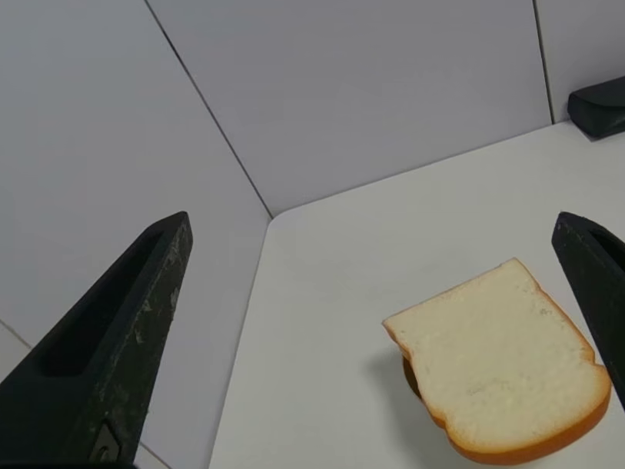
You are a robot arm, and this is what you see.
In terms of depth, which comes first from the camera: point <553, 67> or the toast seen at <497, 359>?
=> toast seen at <497, 359>
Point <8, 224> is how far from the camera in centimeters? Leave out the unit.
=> 32
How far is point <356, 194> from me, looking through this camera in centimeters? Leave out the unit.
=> 66
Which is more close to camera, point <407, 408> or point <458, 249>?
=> point <407, 408>
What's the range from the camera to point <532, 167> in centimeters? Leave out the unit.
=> 55
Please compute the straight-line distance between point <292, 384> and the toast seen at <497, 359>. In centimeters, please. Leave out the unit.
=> 22
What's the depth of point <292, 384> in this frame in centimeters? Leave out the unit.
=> 46
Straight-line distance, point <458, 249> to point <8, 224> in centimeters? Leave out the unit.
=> 39
